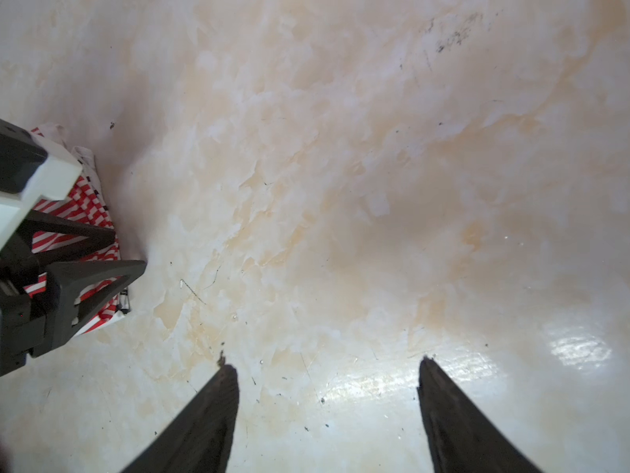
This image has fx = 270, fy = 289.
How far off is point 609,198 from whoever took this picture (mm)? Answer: 117 millimeters.
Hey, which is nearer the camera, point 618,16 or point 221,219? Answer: Point 618,16.
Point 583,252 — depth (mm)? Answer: 122 millimeters.
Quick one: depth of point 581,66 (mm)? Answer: 119 millimeters.
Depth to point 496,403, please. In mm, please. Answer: 142 millimeters.
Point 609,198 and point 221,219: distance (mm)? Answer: 242 millimeters.
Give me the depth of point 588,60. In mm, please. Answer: 118 millimeters.
